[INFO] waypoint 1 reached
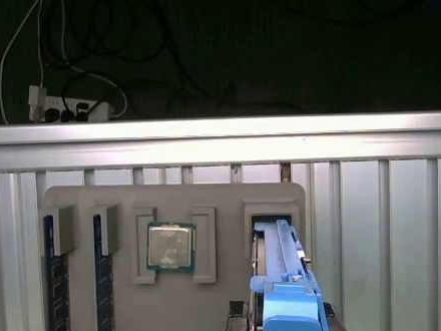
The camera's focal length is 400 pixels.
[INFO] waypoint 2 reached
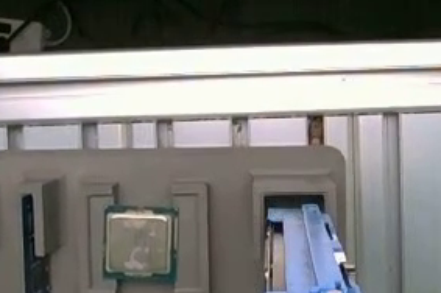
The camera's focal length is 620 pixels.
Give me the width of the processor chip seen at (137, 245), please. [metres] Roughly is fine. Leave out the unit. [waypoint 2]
0.04

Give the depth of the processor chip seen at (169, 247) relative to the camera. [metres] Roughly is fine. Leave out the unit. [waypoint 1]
0.30

